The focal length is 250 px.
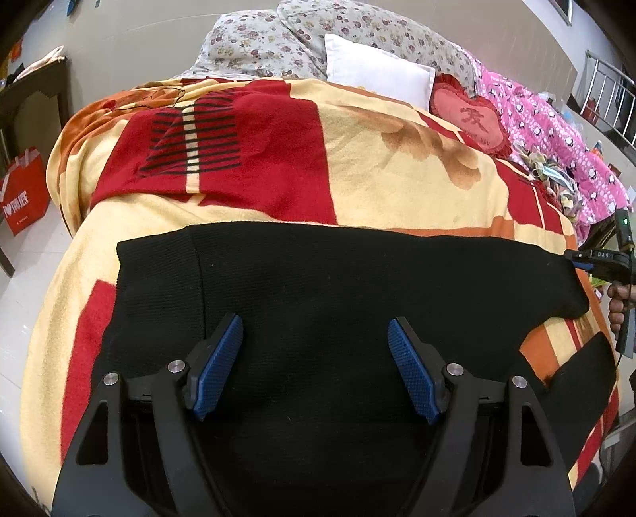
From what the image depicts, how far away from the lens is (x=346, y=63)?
0.56 metres

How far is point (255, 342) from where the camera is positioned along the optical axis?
0.11m

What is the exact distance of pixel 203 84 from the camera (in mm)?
360

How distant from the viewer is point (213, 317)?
0.375ft

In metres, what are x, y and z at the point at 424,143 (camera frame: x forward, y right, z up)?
(0.227, 0.120, 0.127)

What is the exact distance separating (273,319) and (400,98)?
0.77 m

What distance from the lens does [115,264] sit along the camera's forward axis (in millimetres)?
126

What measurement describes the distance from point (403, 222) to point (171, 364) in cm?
20.0

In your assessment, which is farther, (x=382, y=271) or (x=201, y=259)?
(x=382, y=271)

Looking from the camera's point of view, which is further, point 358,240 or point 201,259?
point 358,240

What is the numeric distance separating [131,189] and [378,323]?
0.724 feet

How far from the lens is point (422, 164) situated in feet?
0.74

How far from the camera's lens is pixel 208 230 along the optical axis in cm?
13.6

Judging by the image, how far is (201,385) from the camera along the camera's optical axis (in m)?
0.07

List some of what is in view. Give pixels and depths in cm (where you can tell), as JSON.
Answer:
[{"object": "black pants", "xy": [358, 286], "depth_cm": 14.1}, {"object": "red heart-shaped cushion", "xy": [471, 119], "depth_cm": 65.3}, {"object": "white pillow", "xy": [378, 76], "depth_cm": 57.5}, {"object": "pink patterned quilt", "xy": [557, 135]}]

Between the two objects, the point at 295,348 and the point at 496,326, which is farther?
the point at 496,326

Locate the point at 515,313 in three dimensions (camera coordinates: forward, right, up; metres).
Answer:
(0.150, 0.167, -0.044)

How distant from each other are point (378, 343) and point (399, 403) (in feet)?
0.12
